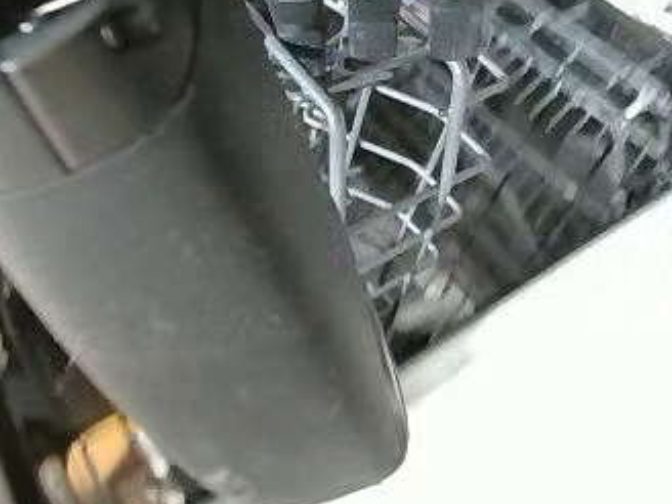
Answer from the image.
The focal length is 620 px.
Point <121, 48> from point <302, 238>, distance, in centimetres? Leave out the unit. 2.9
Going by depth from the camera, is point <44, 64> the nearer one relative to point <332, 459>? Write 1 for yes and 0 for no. 1
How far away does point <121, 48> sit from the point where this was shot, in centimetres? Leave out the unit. 4.8
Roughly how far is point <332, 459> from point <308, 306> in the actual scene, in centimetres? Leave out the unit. 3.0
